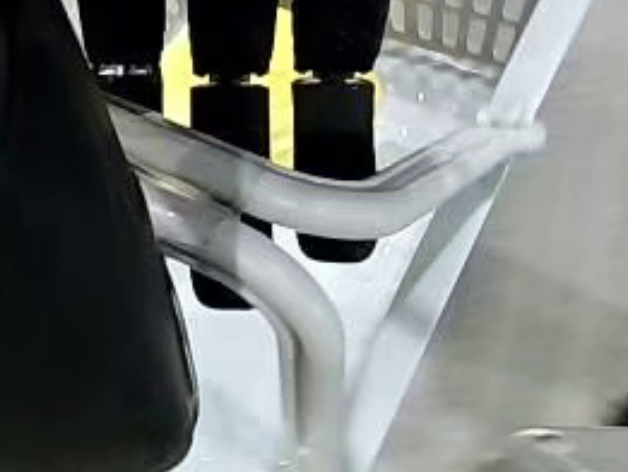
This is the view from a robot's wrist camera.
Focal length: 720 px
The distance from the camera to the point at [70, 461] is 3.4 in.
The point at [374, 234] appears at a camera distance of 4.5 in.
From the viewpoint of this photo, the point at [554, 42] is 11.6 in away.
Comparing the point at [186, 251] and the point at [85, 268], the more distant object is the point at [186, 251].
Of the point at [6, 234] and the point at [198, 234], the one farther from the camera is the point at [198, 234].
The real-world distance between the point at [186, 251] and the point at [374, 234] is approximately 1.2 in.
